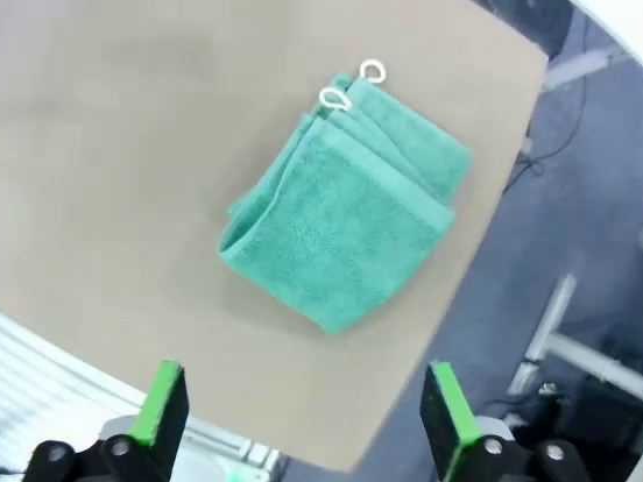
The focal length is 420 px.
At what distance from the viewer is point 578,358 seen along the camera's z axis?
120.3cm

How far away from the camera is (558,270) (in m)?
1.475

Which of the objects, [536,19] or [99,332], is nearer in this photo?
[99,332]

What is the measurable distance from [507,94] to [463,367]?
122.6cm

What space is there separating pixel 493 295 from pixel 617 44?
1.010 metres

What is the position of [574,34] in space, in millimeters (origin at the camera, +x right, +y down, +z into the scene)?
(1064, -867, 1380)

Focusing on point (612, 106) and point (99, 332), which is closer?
point (99, 332)

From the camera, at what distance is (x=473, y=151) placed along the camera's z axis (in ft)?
1.509

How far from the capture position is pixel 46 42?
0.387 metres

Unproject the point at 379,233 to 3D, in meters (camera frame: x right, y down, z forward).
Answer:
(0.056, -0.007, 0.405)

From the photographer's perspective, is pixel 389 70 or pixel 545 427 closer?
pixel 389 70

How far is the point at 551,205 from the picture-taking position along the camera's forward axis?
1.445m

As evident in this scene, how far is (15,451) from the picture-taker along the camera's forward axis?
0.548 m

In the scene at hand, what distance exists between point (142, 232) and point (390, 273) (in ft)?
0.868

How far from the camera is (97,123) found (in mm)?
406

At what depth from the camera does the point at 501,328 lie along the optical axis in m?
1.463

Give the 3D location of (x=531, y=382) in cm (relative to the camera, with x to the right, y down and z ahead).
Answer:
(85.8, 56.8, 149.5)

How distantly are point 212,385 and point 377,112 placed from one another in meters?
0.352

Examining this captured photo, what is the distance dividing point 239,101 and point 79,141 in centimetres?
18.6

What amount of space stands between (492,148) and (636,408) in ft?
5.706

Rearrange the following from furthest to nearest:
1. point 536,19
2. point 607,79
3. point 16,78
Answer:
point 607,79
point 536,19
point 16,78

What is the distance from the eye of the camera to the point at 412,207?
0.402m

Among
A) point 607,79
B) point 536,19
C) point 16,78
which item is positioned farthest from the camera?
point 607,79
